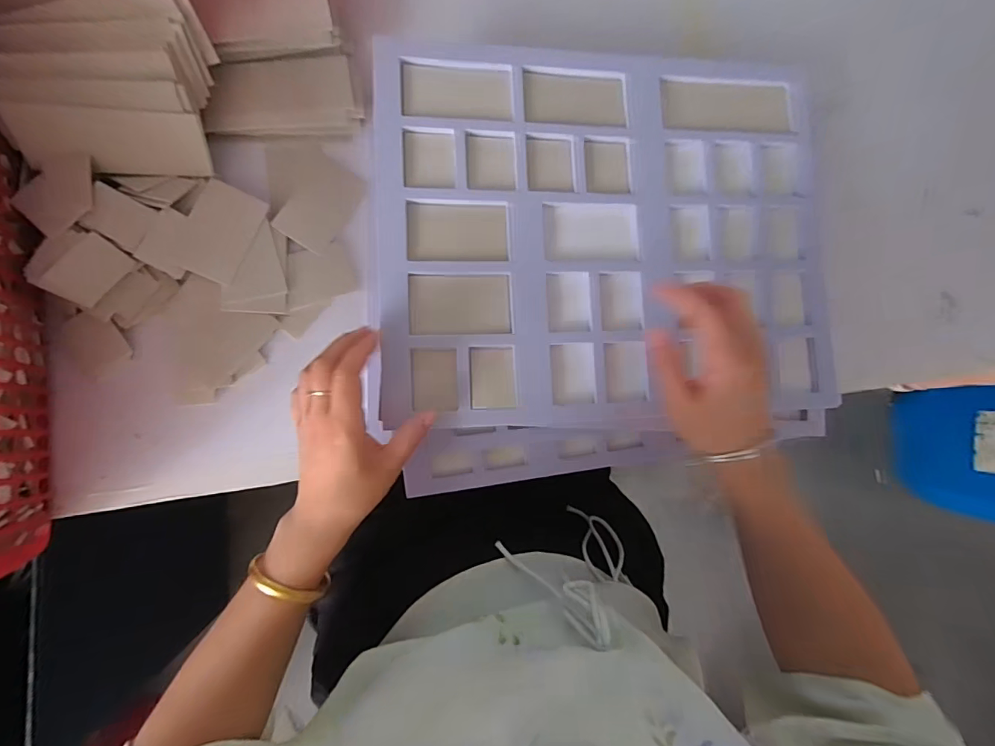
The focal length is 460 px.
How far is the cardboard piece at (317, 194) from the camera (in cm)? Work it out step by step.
Endpoints: (317, 149), (317, 254)
Real span ~ 10.4 cm
Span in the image = 254 - 149 = 105 px
Depth = focal length * real span / span in the image = 460 * 10.4 / 105 = 45.6 cm
